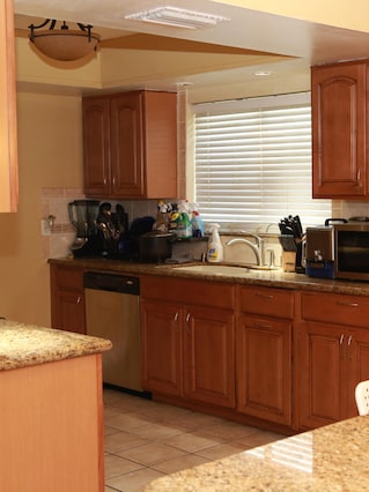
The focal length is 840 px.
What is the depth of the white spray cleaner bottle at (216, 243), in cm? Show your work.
Edge pixels: (215, 223), (215, 262)
Physical size ≈ 27.4 cm
Apparent size = 262 - 223 = 39 px
Depth = focal length × physical size / apparent size = 840 × 27.4 / 39 = 590.2 cm
